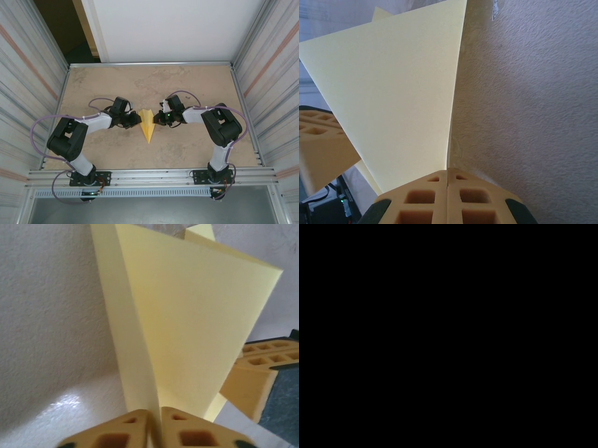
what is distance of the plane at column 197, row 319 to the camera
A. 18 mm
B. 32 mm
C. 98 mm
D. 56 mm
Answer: C
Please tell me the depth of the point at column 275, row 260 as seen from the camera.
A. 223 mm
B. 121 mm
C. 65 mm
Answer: A
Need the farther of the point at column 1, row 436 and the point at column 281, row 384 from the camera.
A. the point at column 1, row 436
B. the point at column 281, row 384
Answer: B
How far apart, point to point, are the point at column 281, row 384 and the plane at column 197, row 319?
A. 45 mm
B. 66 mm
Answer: B
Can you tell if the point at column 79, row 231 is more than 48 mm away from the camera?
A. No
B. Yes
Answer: B
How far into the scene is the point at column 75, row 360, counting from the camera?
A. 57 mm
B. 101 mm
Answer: B
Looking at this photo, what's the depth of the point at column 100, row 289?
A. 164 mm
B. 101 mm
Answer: B
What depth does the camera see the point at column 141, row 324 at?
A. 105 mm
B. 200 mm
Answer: A
